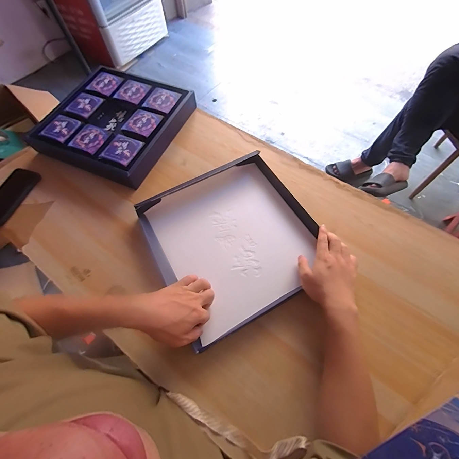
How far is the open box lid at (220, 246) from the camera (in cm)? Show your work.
Edge pixels: (166, 285), (313, 219)
True size: about 37.2 cm
Size in pixels = sqrt((313 - 166)^2 + (285 - 219)^2) = 161 px
Focal length: about 250 px
Depth = focal length * true size / size in pixels = 250 * 37.2 / 161 = 57.8 cm
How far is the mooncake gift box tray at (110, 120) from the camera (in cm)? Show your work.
Edge pixels: (26, 141), (194, 93)
True size: about 50.4 cm
Size in pixels = sqrt((194 - 26)^2 + (141 - 93)^2) = 175 px
Depth = focal length * true size / size in pixels = 250 * 50.4 / 175 = 72.0 cm
